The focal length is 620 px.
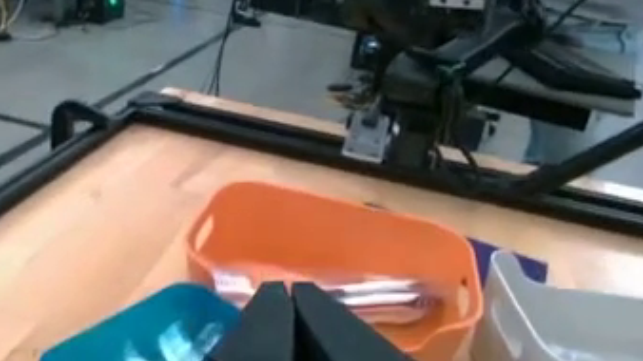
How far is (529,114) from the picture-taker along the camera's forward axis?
3.849 ft

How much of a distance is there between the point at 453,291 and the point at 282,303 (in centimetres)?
39.4

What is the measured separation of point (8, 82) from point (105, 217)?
130.29 inches

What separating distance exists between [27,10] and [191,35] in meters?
1.404

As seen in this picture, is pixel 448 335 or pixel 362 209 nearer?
pixel 448 335

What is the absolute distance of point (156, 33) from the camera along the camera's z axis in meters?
4.889

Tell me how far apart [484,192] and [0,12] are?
476.4 cm

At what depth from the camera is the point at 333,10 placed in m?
0.616

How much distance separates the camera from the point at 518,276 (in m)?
0.493

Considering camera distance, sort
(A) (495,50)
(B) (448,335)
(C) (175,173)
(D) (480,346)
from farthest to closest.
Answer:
(A) (495,50) > (C) (175,173) > (D) (480,346) > (B) (448,335)

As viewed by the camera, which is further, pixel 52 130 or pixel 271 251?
pixel 52 130

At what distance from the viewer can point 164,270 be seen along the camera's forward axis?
517 mm

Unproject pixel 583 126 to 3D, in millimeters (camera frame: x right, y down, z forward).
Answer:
(454, -95, 1170)

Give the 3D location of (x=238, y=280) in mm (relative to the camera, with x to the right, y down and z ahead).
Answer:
(-61, 73, 444)

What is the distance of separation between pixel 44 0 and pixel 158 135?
4.811 m

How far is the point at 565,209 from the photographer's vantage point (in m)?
0.790

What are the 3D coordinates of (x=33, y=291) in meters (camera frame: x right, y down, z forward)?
(-0.226, 0.088, 0.454)

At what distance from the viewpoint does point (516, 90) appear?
3.785ft

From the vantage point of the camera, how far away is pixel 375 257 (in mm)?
500

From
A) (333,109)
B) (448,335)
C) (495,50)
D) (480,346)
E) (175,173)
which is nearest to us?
(448,335)

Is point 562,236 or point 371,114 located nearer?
point 562,236

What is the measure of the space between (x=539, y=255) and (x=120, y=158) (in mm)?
477

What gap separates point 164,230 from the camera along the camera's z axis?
0.577m
